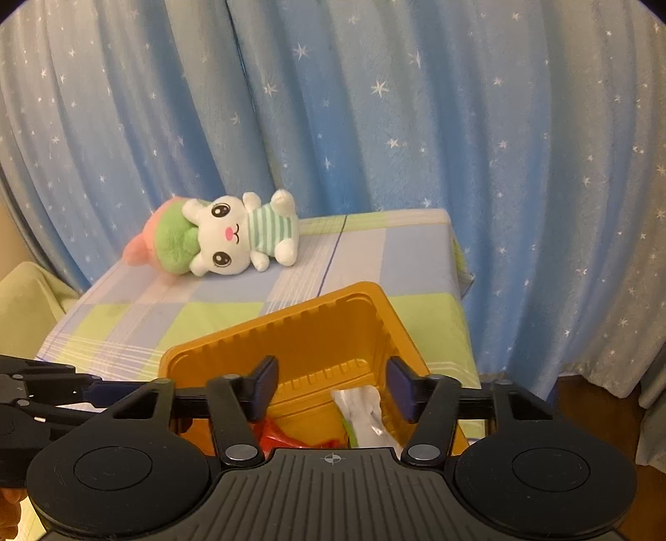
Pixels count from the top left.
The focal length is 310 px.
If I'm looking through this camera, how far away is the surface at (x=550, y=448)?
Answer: It's about 1.9in away.
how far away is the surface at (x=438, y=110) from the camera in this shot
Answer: The camera is 17.3in from the surface at (x=438, y=110).
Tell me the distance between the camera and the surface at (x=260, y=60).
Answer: The surface at (x=260, y=60) sits about 17.5in away.
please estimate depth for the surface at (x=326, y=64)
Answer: Somewhere near 19.0in.
